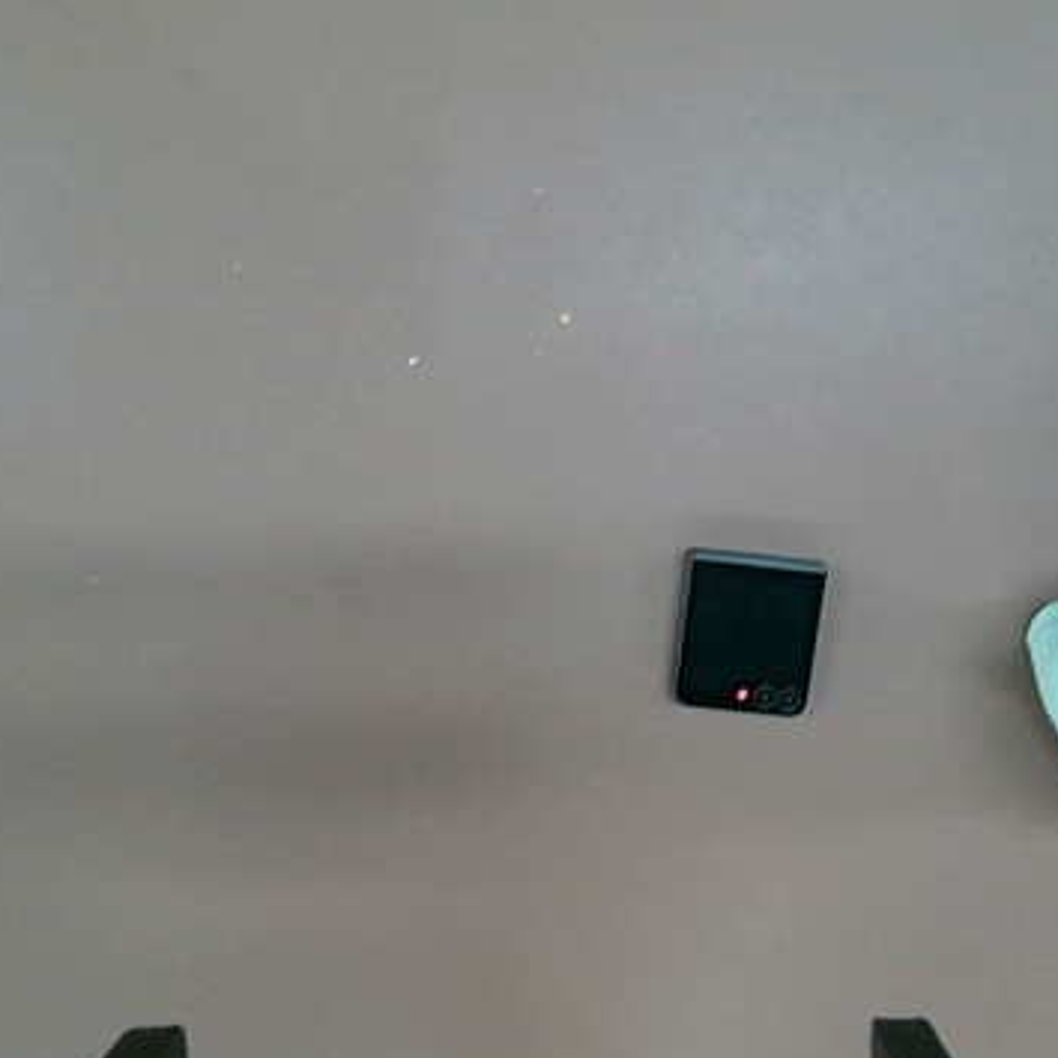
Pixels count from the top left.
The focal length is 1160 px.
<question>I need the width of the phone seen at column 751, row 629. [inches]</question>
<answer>2.8 in</answer>
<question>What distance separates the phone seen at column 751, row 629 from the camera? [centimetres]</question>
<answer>60.7 cm</answer>
